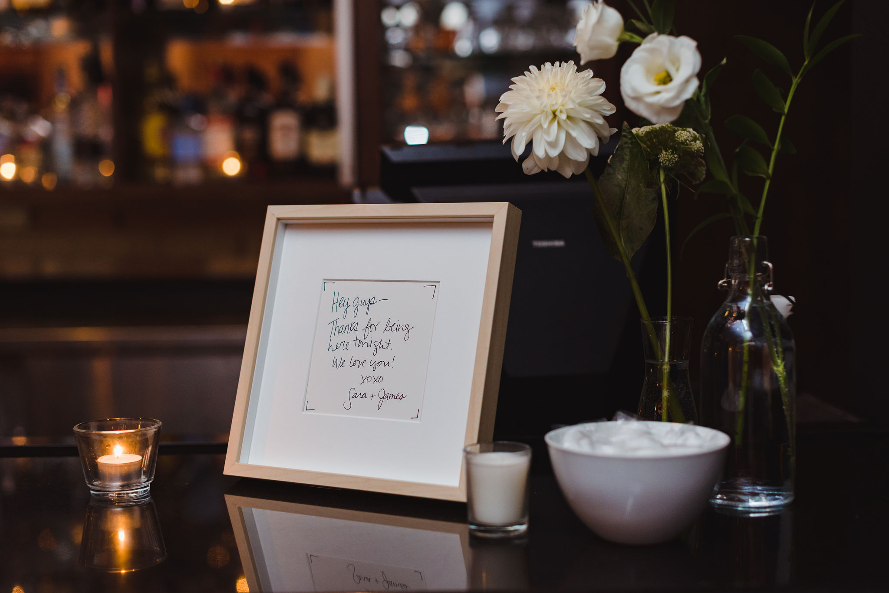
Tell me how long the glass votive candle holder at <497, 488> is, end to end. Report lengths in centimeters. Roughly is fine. Somewhere around 7 centimetres.
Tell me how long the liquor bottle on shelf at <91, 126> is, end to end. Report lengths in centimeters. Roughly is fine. Somewhere around 32 centimetres.
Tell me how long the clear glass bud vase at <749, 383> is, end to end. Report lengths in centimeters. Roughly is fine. Somewhere around 23 centimetres.
